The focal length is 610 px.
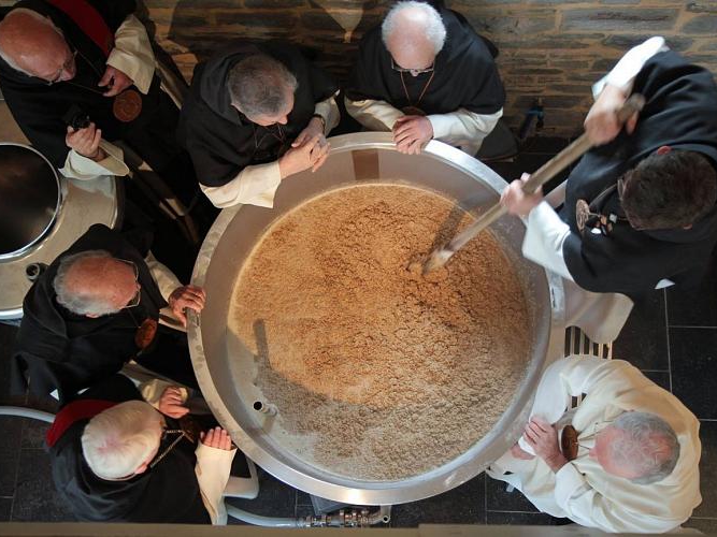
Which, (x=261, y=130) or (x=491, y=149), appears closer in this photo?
(x=261, y=130)

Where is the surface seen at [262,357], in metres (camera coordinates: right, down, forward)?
(-0.44, 0.41, 2.80)

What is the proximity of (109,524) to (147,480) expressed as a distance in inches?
39.0

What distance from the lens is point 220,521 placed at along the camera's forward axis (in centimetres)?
258

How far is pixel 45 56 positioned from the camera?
2086mm

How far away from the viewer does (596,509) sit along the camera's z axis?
2018 mm

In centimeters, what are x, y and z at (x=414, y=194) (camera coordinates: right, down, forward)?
(27, -36, 292)

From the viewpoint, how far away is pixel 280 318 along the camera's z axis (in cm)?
282

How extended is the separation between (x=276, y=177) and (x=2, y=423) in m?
1.93

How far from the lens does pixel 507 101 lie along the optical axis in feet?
10.0

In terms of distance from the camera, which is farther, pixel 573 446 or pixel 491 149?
pixel 491 149

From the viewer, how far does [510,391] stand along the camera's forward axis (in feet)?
8.59

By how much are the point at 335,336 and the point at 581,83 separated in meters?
1.67

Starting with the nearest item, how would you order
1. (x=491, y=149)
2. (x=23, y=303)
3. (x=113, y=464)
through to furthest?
(x=113, y=464) < (x=23, y=303) < (x=491, y=149)

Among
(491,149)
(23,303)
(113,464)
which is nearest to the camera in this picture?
(113,464)

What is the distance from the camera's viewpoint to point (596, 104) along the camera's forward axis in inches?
78.7

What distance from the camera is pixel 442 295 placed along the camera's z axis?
2.73 metres

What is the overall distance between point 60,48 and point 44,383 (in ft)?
3.90

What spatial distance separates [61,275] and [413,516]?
1915 millimetres

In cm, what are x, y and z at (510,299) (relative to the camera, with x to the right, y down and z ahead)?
(68, 14, 272)

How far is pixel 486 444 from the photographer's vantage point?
2455 millimetres

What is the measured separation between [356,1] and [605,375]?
5.72ft

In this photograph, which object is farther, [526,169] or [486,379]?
[526,169]
